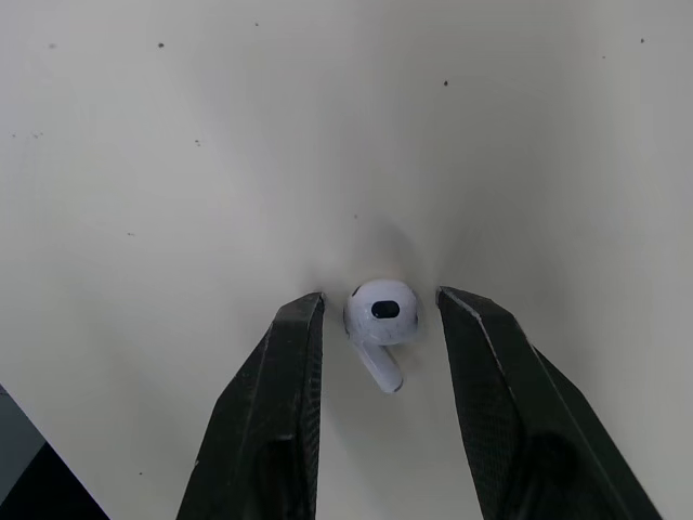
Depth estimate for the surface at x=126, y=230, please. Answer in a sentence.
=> The surface at x=126, y=230 lies at roughly 0.096 metres from the camera.
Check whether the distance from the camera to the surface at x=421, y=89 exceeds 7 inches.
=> No
